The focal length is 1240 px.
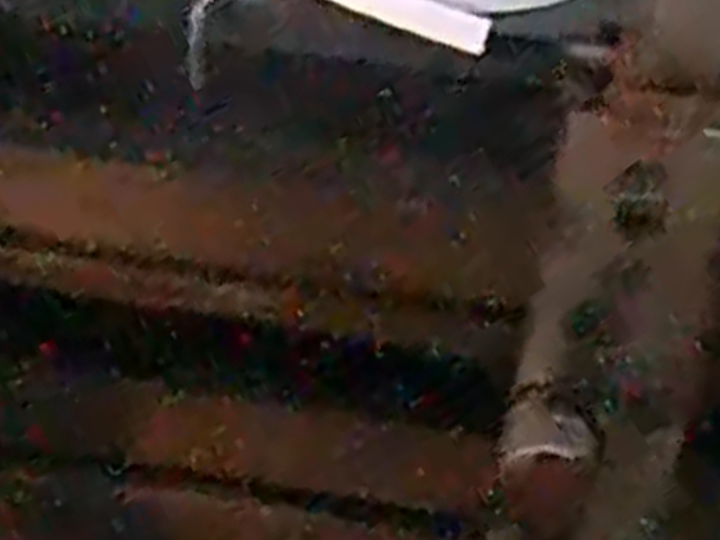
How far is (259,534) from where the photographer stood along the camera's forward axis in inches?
15.44

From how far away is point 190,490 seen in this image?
1.288 feet

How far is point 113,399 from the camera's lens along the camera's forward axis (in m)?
0.39

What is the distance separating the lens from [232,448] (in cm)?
39.3

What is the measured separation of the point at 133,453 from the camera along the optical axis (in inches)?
15.38

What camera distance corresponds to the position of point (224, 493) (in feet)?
1.29

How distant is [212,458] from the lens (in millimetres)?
394
